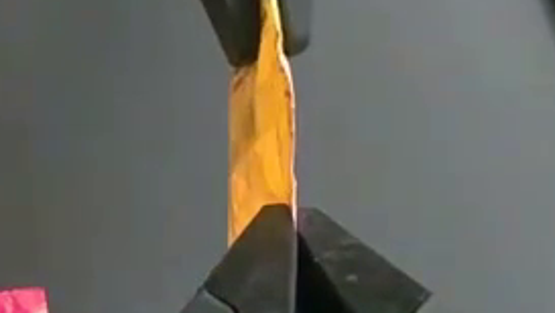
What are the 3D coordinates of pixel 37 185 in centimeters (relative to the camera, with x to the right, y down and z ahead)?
(-11.2, 1.4, 30.1)

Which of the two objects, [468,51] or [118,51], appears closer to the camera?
[118,51]

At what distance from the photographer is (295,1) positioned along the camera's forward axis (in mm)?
126

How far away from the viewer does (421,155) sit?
424mm

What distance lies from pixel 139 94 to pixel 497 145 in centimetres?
25.1

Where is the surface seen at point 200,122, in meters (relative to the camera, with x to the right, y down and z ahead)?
(-0.043, -0.019, 0.360)

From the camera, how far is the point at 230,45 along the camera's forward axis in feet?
0.420

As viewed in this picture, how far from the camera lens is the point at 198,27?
394 millimetres

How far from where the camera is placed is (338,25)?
1.485 feet

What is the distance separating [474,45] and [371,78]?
0.117 m

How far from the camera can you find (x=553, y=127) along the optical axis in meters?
0.500

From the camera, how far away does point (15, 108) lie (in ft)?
1.033

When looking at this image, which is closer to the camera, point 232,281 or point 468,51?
point 232,281

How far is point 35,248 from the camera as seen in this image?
0.287 metres

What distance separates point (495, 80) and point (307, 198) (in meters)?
0.210

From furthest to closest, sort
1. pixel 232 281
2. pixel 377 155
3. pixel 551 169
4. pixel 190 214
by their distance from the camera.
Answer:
1. pixel 551 169
2. pixel 377 155
3. pixel 190 214
4. pixel 232 281

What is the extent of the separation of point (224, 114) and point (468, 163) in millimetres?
171

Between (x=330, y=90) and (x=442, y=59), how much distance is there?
11.2 cm

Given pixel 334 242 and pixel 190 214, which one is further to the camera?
pixel 190 214

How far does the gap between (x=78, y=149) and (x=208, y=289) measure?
26.1 cm

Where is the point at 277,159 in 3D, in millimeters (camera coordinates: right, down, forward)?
(0, 0, 115)

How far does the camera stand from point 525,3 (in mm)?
573

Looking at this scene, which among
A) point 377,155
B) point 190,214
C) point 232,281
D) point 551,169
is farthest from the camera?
point 551,169
